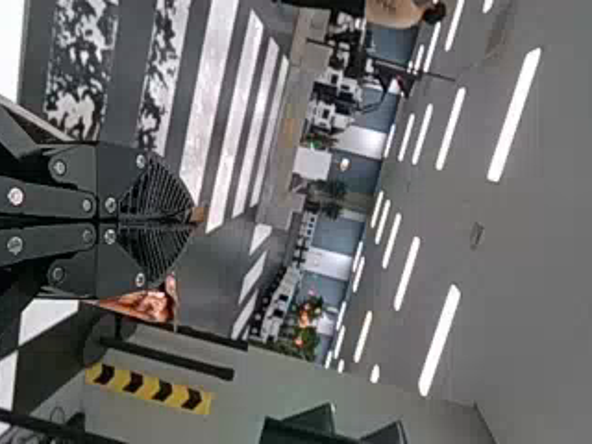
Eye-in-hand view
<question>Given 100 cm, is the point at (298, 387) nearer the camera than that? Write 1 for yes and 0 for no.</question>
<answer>0</answer>
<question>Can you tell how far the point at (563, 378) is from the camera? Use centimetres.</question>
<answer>214.7</answer>
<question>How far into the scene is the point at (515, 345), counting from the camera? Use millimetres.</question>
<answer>2718</answer>
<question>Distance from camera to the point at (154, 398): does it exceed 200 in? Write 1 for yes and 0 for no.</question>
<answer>0</answer>
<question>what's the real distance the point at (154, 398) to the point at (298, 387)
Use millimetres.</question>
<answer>968</answer>
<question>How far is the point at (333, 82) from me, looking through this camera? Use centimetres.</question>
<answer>885.3</answer>
